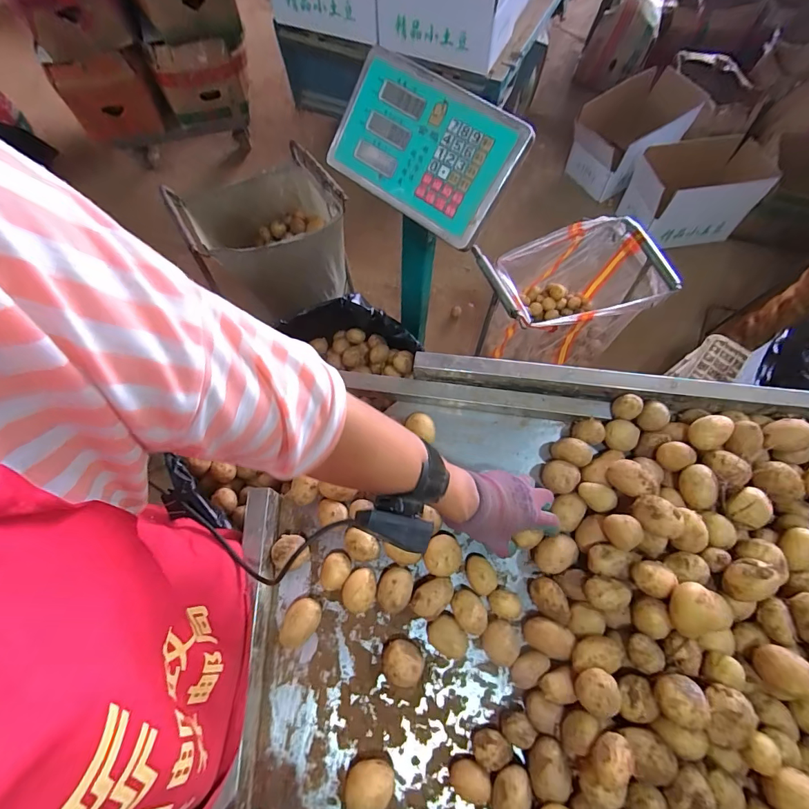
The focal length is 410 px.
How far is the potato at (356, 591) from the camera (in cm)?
46.9
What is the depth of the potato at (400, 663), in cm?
43.9
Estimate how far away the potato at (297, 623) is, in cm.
45.5
